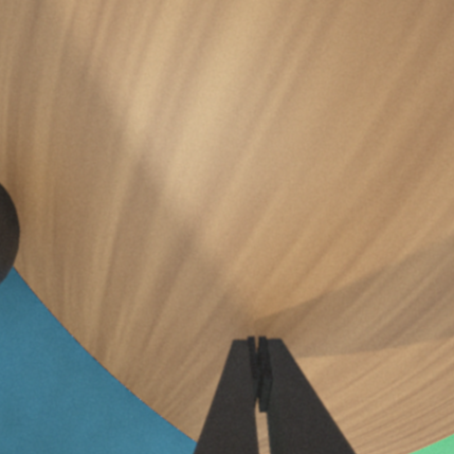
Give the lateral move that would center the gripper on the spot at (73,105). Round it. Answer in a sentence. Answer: To be in line with the spot at (73,105), the fingertips should slide 5 centimetres to the left.
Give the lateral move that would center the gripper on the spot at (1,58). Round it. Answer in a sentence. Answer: To be in line with the spot at (1,58), the fingertips should slide 7 centimetres to the left.
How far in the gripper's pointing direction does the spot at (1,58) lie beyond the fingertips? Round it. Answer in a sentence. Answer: Measured along the approach axis, the fingertips are short of the spot at (1,58) by 1 centimetre.
